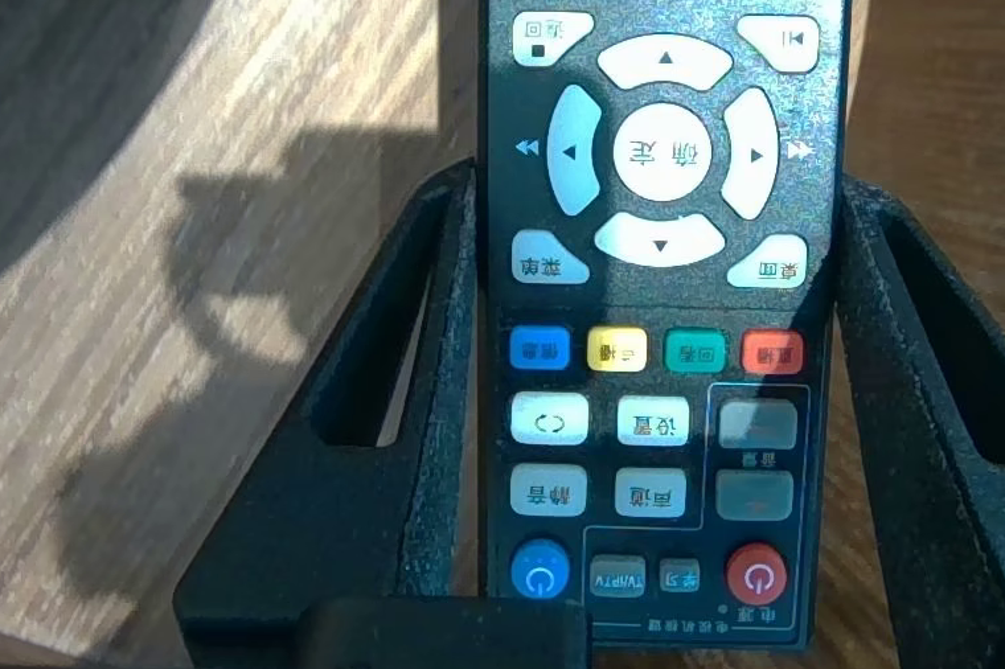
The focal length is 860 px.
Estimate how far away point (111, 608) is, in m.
0.180
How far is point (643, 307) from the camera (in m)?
0.108
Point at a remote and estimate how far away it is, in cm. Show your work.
Location: (665, 131)
Endpoints: (480, 190), (836, 192)
Size in pixels = √((836 − 480)² + (192 − 190)²) = 356 px
Physical size ≈ 4.4 cm
Distance from the camera = focal length × physical size / size in pixels = 860 × 4.4 / 356 = 10.6 cm
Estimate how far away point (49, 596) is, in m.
0.176
